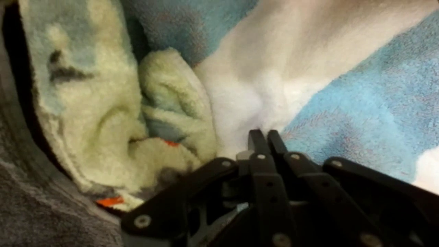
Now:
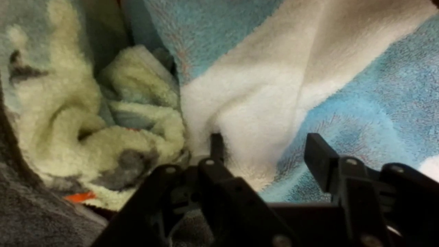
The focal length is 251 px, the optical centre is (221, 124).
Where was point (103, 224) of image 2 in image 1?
[117, 223]
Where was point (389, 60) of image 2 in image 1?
[392, 52]
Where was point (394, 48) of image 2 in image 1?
[398, 40]
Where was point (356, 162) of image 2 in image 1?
on the gripper
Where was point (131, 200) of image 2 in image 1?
on the gripper
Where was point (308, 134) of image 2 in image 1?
moved
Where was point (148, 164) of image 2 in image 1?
moved
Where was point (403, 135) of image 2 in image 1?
[403, 127]
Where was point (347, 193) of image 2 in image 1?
on the gripper
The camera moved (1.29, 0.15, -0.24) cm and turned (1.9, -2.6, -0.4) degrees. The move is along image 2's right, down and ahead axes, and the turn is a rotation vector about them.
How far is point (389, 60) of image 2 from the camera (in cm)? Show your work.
In image 1: (392, 52)
Lens distortion: small
Corrected for the turn = (392, 52) rotated by (-1.9, 2.6, 0.4) degrees = (408, 60)
Parallax in x = 408 - 389 = 19 px
Pixels from centre = 408 - 221 = 187 px
Depth = (focal length * move right - pixels from centre * move ahead) / parallax = (251 * 1.29 - 187 * (-0.24)) / 19 = (323.79 - (-44.88)) / 19 = 368.67 / 19 = 19.4 cm
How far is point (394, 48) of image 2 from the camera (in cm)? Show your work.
In image 1: (398, 40)
Lens distortion: small
Corrected for the turn = (398, 40) rotated by (-1.9, 2.6, 0.4) degrees = (414, 48)
Parallax in x = 414 - 394 = 20 px
Pixels from centre = 414 - 221 = 193 px
Depth = (focal length * move right - pixels from centre * move ahead) / parallax = (251 * 1.29 - 193 * (-0.24)) / 20 = (323.79 - (-46.32)) / 20 = 370.11 / 20 = 18.5 cm
